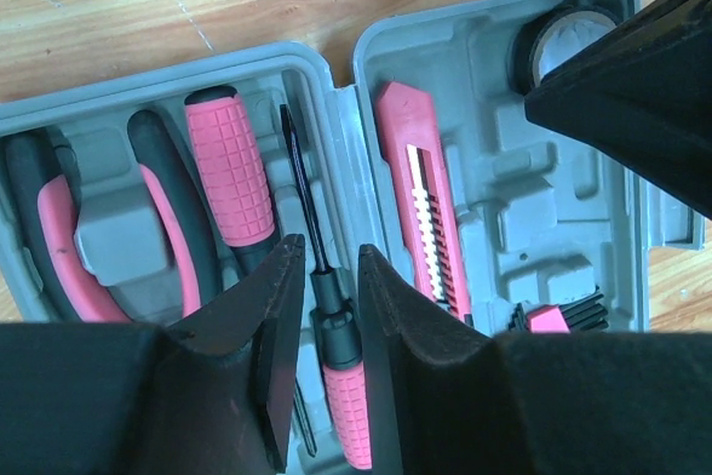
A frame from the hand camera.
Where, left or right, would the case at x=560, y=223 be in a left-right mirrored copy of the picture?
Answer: Left.
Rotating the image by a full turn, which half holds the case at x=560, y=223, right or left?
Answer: Right.
